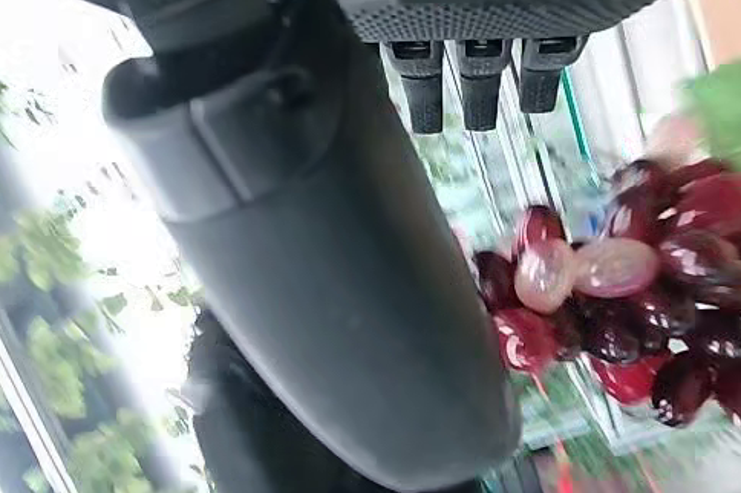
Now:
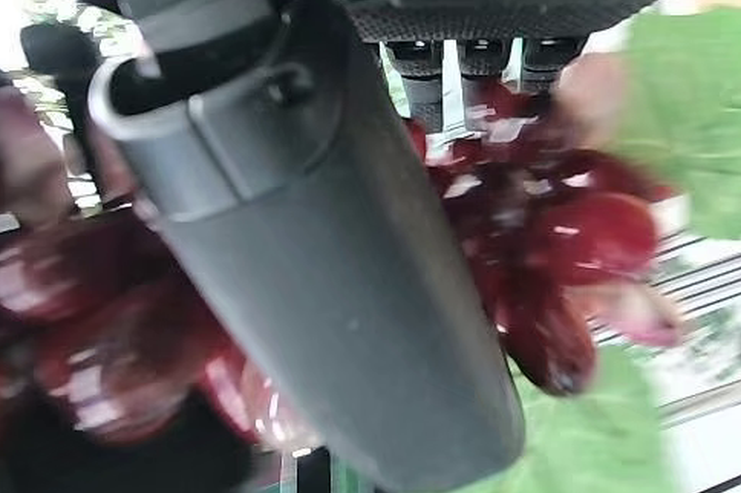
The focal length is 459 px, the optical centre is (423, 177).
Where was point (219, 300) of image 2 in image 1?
on the gripper
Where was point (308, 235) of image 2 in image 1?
moved
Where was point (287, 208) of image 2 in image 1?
moved
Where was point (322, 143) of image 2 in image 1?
on the gripper
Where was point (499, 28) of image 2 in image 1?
on the gripper
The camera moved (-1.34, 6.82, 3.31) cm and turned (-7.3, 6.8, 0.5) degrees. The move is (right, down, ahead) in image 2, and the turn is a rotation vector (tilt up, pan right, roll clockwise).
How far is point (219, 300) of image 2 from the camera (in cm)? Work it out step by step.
In image 1: it moves with the camera, so can't triangulate
Depth ≈ 7.4 cm
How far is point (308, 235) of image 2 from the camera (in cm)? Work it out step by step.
In image 1: it moved, so can't triangulate
Depth ≈ 6.5 cm
